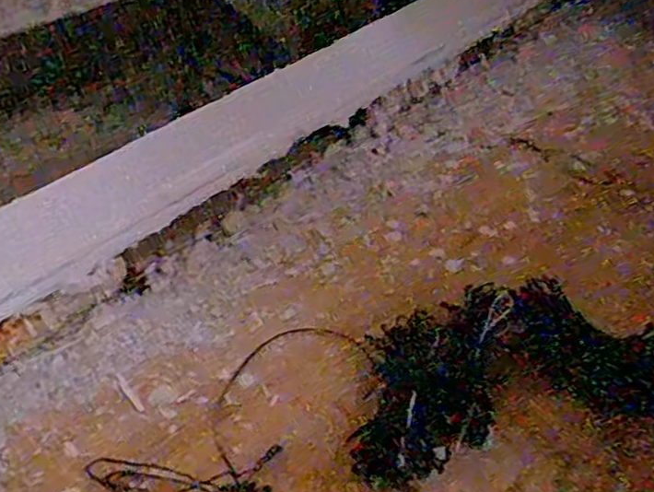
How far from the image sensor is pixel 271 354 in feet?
1.875

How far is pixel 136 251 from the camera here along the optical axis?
650 mm

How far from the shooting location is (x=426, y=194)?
0.734 meters

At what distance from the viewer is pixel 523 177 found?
78.2 centimetres

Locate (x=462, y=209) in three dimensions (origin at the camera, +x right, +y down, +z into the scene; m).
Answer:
(0.144, -0.038, 0.706)

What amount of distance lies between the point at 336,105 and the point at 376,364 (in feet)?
1.153

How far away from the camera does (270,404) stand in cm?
52.8

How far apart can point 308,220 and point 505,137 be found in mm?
280

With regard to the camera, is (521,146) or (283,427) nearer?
(283,427)

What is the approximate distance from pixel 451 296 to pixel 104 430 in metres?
0.306

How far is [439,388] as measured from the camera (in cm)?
50.8

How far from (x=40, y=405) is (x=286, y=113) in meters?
0.421

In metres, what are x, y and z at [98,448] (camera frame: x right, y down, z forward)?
(-0.170, 0.151, 0.499)

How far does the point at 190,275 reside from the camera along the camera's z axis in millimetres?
639

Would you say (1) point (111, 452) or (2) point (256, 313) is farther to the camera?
(2) point (256, 313)

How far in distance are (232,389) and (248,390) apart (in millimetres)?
13

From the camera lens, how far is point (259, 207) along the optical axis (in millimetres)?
697

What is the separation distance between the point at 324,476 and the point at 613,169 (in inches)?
16.83

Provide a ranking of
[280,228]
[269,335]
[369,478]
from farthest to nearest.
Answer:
[280,228], [269,335], [369,478]

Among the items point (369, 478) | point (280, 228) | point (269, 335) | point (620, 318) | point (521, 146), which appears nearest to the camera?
point (369, 478)

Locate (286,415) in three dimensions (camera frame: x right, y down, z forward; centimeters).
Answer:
(-3.1, 13.1, 51.6)

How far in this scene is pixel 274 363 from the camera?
1.848 ft
